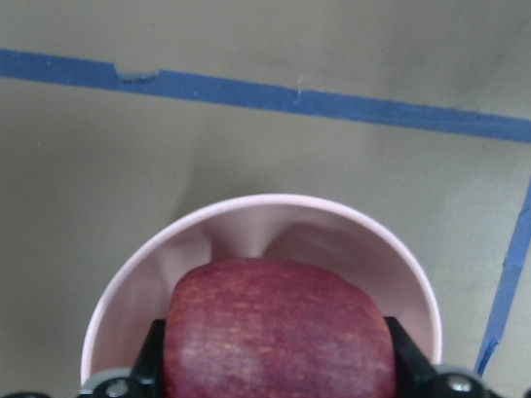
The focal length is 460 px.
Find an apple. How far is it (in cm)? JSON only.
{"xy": [279, 364], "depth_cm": 12.2}
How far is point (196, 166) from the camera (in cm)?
18.4
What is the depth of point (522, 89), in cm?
19.3
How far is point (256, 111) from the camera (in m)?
0.181
